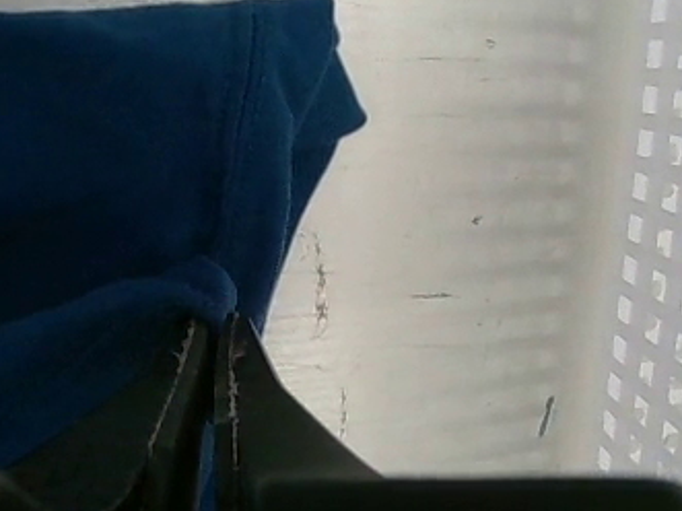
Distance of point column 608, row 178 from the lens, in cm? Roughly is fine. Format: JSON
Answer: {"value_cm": 23}
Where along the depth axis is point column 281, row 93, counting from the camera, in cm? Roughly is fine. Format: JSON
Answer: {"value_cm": 17}
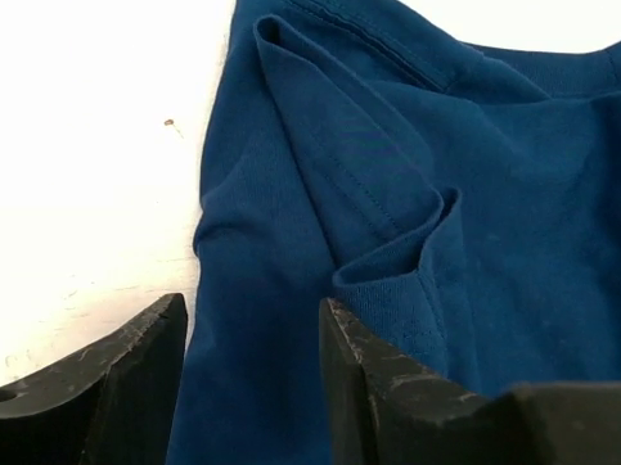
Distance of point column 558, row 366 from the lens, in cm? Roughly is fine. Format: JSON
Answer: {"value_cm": 18}
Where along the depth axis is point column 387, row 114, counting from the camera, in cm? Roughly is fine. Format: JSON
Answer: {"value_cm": 18}
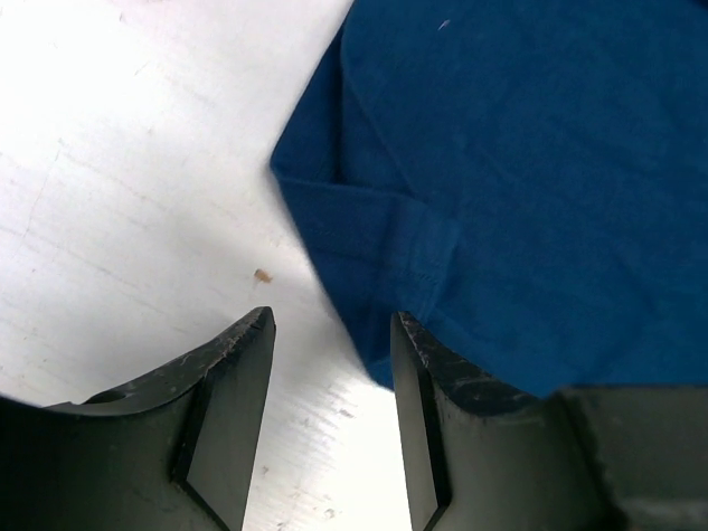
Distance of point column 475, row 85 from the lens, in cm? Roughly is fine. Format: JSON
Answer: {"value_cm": 18}
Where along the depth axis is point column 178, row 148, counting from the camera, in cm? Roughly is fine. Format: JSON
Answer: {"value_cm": 16}
